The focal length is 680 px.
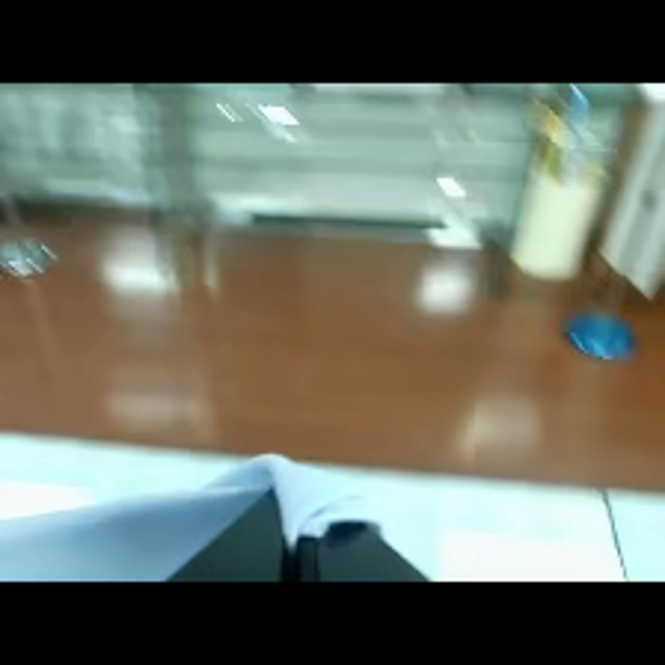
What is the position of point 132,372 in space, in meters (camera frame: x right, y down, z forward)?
(-0.243, 0.005, 1.057)

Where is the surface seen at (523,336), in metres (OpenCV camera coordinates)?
(0.385, -0.053, 1.114)

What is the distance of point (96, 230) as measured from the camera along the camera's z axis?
1.38m

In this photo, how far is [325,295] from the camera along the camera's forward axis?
1202 millimetres

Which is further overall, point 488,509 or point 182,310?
point 182,310

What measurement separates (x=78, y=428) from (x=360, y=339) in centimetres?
45.9

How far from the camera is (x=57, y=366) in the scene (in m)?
1.07

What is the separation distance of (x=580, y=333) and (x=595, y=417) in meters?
0.19

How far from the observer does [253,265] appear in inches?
50.21

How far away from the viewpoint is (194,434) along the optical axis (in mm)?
955

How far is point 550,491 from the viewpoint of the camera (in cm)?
87.2

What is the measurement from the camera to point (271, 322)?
1146 millimetres

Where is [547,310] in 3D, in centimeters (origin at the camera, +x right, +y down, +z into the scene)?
(44.5, -10.2, 116.9)

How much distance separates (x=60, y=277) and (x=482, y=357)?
76.3 centimetres

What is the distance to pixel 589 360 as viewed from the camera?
106.7cm

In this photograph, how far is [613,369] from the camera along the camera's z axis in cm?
105.0

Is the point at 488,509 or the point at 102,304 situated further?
the point at 102,304

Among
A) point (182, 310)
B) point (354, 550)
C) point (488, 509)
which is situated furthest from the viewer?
point (182, 310)

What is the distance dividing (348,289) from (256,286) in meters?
0.17

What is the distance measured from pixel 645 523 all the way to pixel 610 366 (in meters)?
0.30

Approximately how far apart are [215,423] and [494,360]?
44.8 centimetres

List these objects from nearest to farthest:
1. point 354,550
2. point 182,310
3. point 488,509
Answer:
point 354,550, point 488,509, point 182,310

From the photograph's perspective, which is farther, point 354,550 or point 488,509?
point 488,509
